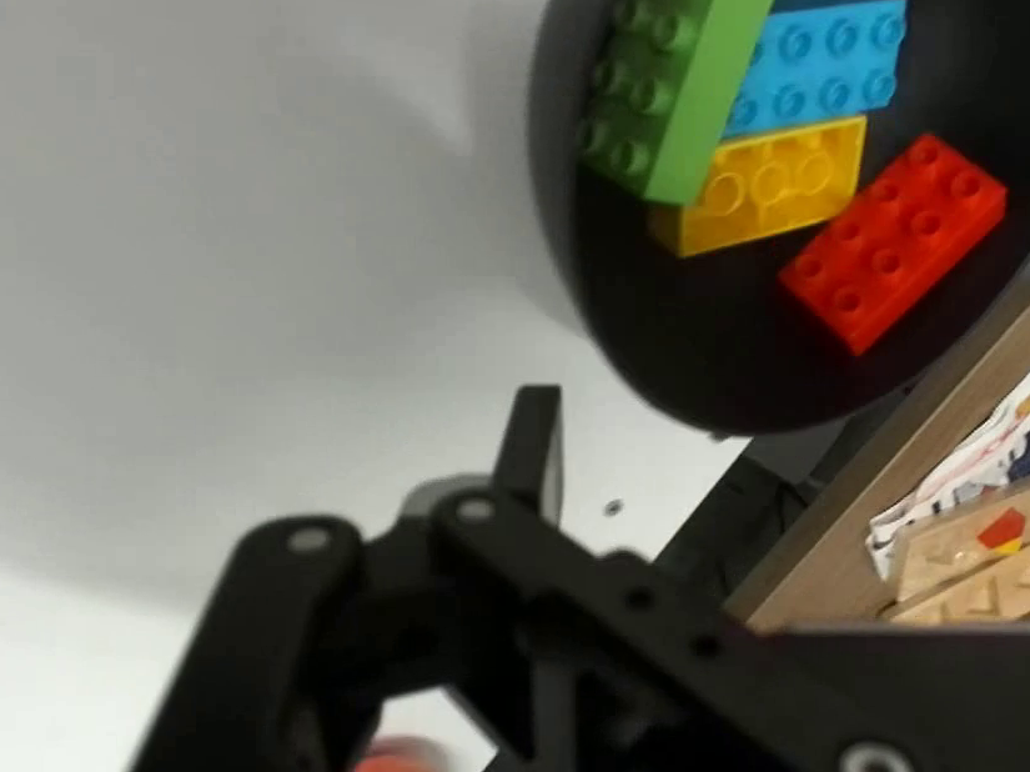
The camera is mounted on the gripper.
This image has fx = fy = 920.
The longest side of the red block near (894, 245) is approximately 6.4 centimetres.
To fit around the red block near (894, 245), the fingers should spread 3.6 centimetres.
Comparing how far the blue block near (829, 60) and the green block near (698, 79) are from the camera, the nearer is the green block.
